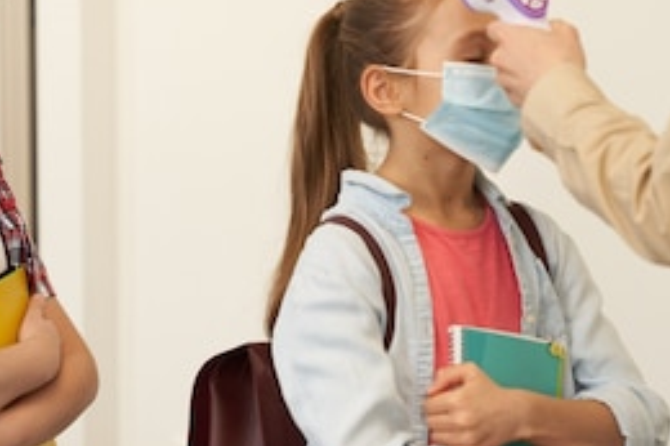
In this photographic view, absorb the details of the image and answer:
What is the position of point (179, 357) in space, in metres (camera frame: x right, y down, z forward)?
(-0.38, 0.33, 4.23)

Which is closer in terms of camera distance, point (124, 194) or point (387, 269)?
point (387, 269)

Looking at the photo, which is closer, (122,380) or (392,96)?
(392,96)

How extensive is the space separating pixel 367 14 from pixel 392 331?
41cm

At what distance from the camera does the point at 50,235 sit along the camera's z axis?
13.9 feet

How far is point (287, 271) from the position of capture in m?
2.18

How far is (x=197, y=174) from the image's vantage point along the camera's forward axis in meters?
4.16

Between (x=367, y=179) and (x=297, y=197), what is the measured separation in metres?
0.21

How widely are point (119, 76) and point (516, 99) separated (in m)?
2.57

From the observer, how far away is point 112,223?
4.26 meters

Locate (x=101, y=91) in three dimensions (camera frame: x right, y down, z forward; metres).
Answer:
(-0.57, -0.32, 4.22)

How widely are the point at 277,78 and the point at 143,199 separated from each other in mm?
479

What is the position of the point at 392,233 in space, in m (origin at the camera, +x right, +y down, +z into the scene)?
(0.07, 0.01, 2.01)

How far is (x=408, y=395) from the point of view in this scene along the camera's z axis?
196cm

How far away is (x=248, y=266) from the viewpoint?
4.11 meters

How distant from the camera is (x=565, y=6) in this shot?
3.66 m

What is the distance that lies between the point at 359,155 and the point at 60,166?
6.95ft

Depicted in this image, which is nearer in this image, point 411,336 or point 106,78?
point 411,336

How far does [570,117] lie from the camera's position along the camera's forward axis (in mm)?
1648

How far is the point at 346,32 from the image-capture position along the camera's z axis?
2144mm

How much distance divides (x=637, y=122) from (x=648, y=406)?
540mm
